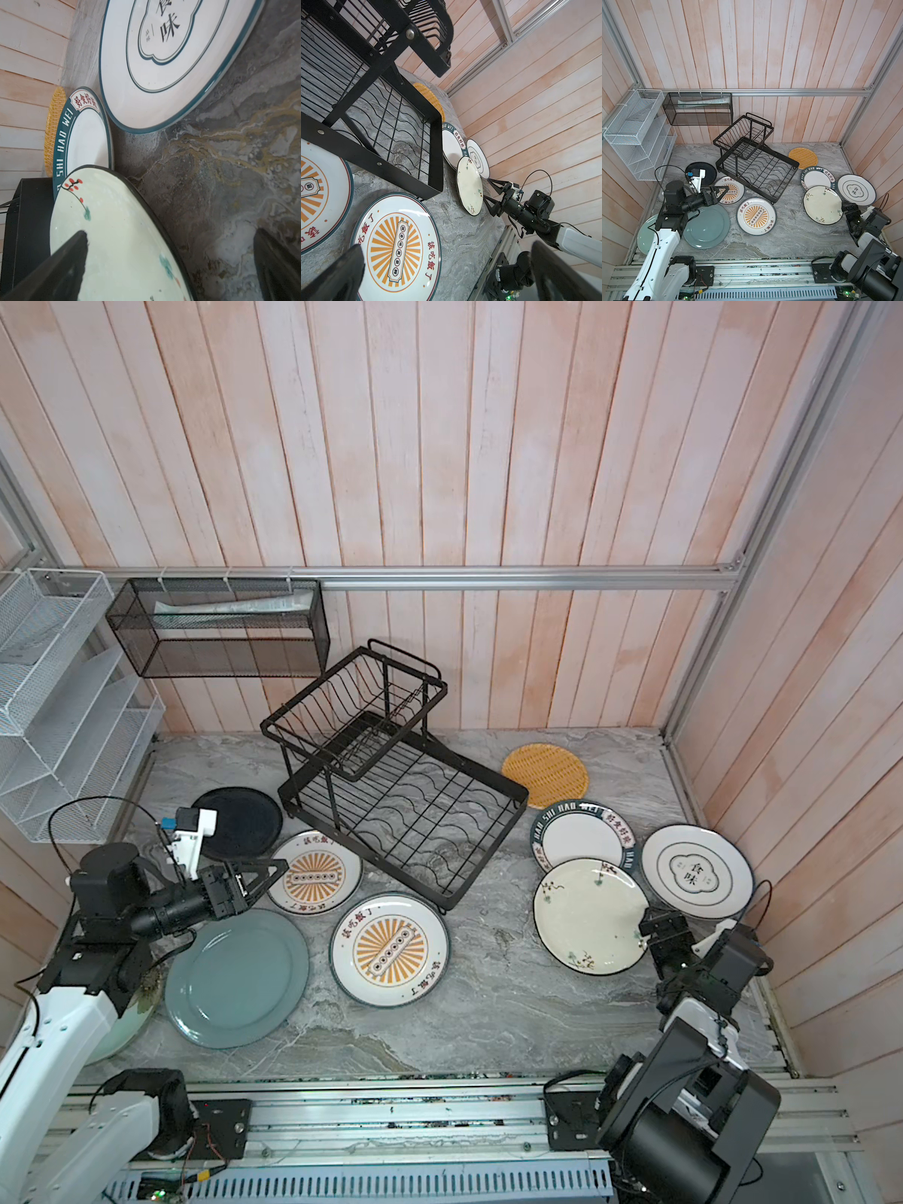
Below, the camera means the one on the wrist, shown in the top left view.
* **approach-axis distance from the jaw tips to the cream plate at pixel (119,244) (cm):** 4.1
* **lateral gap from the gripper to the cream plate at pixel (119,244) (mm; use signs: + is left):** 42
